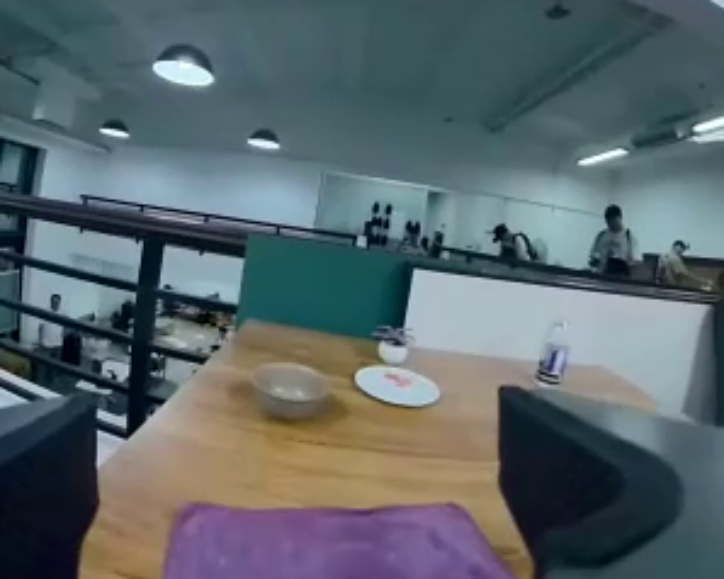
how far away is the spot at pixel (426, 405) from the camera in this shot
655 mm.
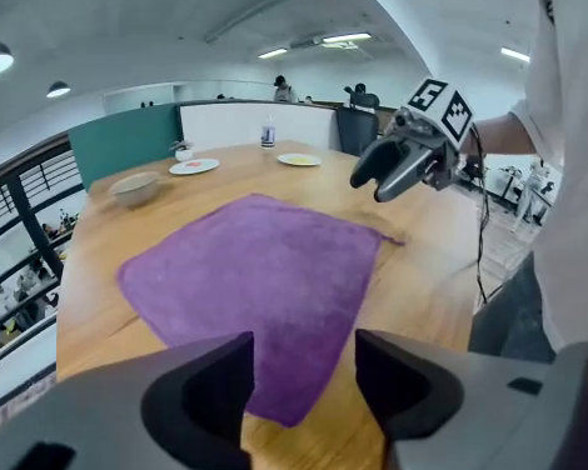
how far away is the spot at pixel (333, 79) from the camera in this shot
4476 mm.
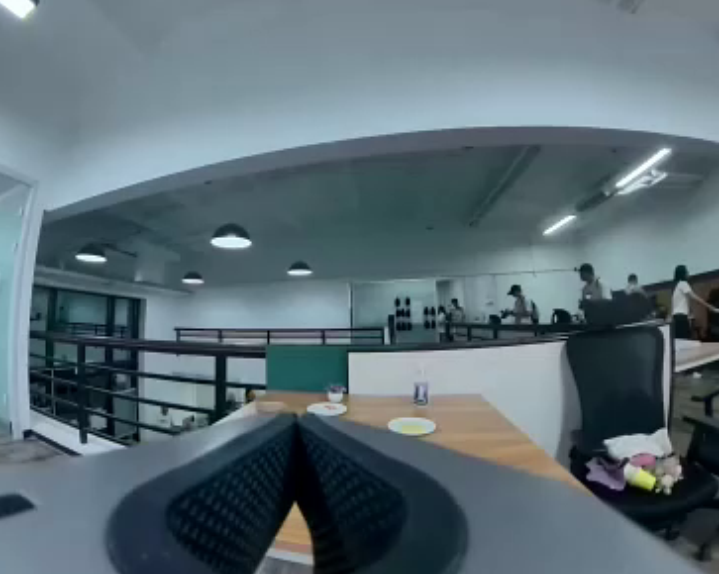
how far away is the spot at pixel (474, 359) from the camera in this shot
1387 mm.
